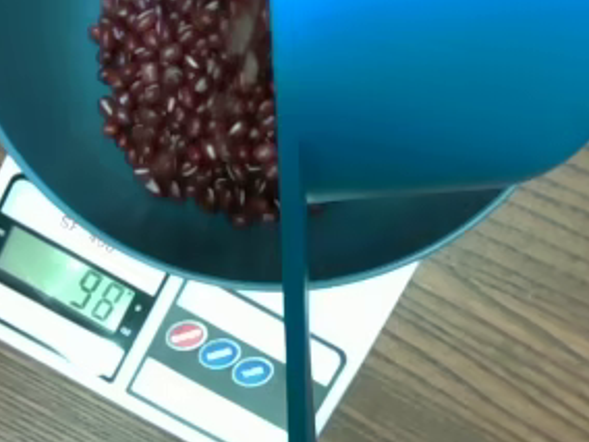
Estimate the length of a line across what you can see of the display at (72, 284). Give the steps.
Physical span: about 5.2 cm
Endpoints: (4, 247), (126, 313)
Apparent span = sqrt((126 - 4)^2 + (313 - 247)^2) = 139 px
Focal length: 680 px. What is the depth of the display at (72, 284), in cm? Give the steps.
Depth = focal length * physical span / apparent span = 680 * 5.2 / 139 = 25.4 cm
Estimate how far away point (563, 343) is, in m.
0.280
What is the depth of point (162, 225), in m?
0.202
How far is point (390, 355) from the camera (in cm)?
27.7
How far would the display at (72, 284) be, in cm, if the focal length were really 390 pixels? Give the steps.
Depth = focal length * physical span / apparent span = 390 * 5.2 / 139 = 14.6 cm
